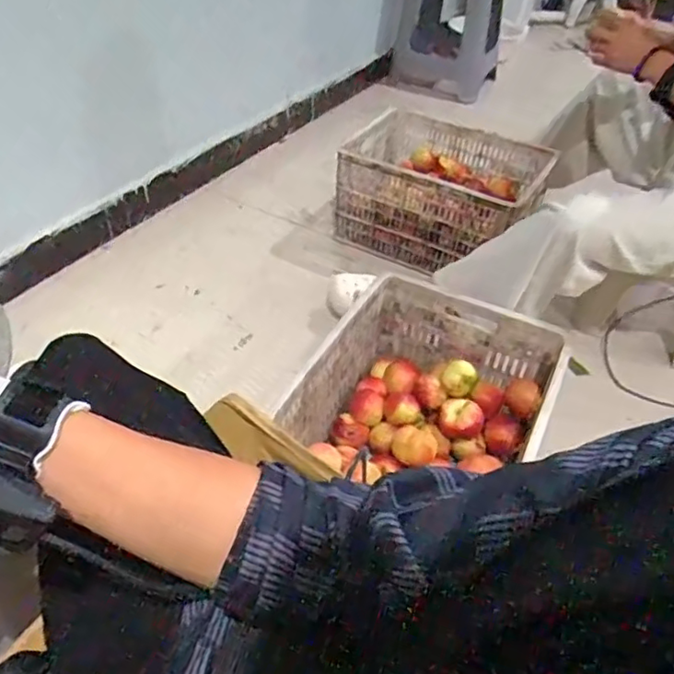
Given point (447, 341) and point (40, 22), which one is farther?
point (40, 22)

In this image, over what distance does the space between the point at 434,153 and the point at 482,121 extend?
1.13m

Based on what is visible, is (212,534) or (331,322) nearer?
(212,534)

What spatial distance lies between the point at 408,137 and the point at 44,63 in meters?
0.86

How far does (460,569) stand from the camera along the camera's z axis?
1.014 ft

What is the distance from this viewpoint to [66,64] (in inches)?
51.08

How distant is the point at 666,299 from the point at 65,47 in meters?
1.37

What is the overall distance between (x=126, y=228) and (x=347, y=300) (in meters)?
0.62

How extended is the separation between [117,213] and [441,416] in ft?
3.12

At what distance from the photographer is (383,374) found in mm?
1085

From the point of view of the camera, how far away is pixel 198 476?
0.37m

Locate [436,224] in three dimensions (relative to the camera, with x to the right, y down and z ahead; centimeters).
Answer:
(22.9, -25.8, 136.7)

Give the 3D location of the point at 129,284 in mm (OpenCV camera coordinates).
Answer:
(-466, -117, 1340)

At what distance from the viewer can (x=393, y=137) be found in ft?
5.02

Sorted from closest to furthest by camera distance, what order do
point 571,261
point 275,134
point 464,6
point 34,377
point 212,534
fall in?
point 212,534 → point 34,377 → point 571,261 → point 275,134 → point 464,6

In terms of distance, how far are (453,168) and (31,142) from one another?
997 mm

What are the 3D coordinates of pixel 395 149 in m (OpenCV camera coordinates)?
(0.156, -0.500, 1.593)

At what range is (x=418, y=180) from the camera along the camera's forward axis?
1.29 meters

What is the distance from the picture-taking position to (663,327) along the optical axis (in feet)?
4.17

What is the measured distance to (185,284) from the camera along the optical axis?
1.39 metres

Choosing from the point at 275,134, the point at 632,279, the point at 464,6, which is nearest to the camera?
the point at 632,279

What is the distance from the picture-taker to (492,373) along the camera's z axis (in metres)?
1.07
